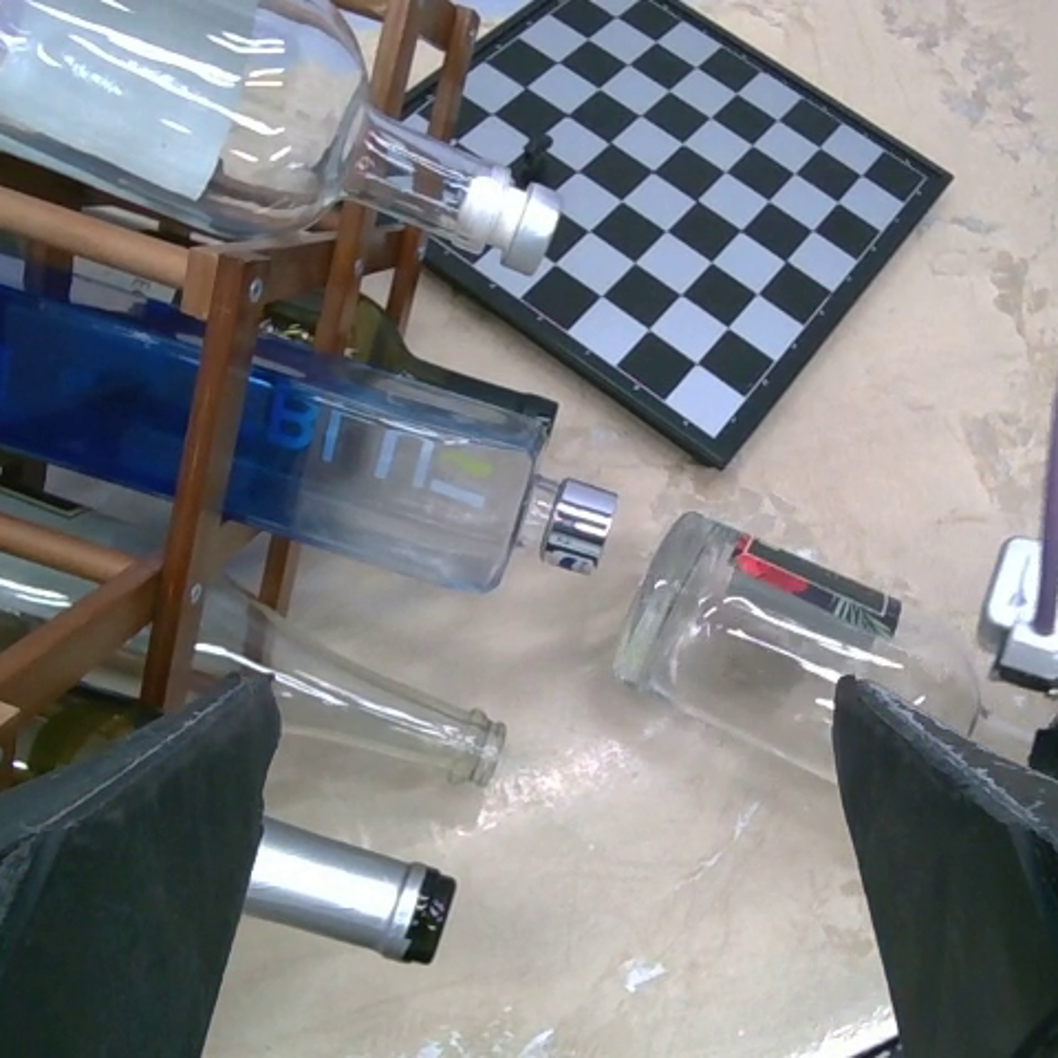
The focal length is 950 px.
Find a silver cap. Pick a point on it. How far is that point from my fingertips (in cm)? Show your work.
Where the fingertips would meet: at (554, 693), depth ~ 14.8 cm
Silver cap: at (580, 519), depth ~ 35.5 cm
Ahead = object depth - fingertip depth = 35.5 - 14.8 = 20.7 cm
Right of the fingertips ~ -0.1 cm
Down from the fingertips ~ -3.1 cm
Straight-line distance = sqrt(ahead**2 + right**2 + down**2) = sqrt(20.7**2 + (-0.1)**2 + (-3.1)**2) = 20.9 cm
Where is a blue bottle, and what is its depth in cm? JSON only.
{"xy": [386, 468], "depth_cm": 34.2}
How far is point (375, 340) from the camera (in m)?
0.438
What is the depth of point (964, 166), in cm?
71.1
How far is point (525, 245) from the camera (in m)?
0.350
